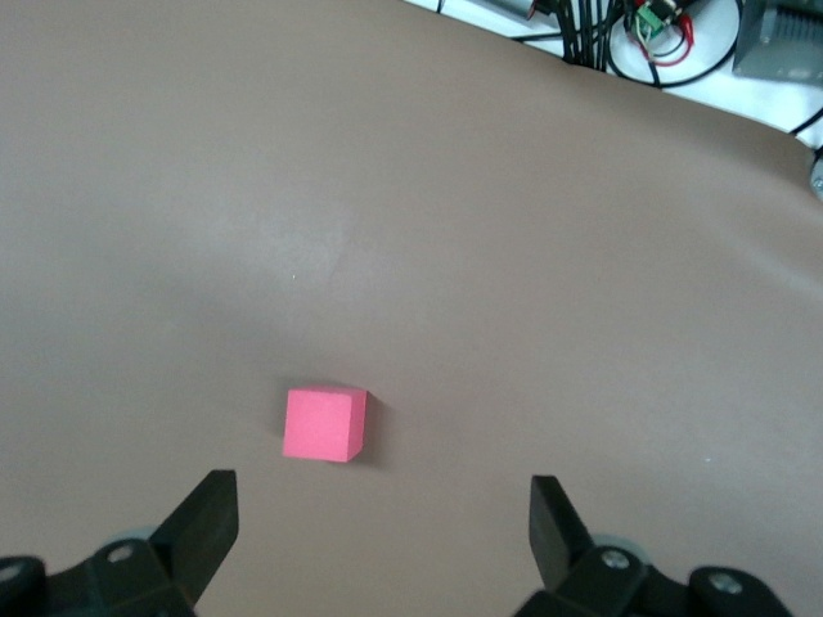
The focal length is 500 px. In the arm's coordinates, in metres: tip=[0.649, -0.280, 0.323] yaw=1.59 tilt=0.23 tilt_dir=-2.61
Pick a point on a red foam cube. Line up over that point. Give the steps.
Red foam cube: pixel (324, 417)
Going straight down, the gripper lands at: (445, 415)
Error right in the image ~ -0.102 m
Error up in the image ~ 0.004 m
Image right, in the arm's axes = (cos(yaw), sin(yaw)) = (cos(1.59), sin(1.59)) = (-0.019, 1.000)
Image up, in the arm's axes = (-sin(yaw), cos(yaw)) = (-1.000, -0.019)
Move = error right * image right + error up * image up = -0.102 * (-0.019, 1.000) + 0.004 * (-1.000, -0.019) = (-0.002, -0.102) m
Target = tip + move = (0.649, -0.280) + (-0.002, -0.102) = (0.647, -0.382) m
Length of the move = sqrt((-0.002)**2 + (-0.102)**2) = 0.102 m
Lined up before the move (within 0.02 m)? 0.102 >= 0.02, so no
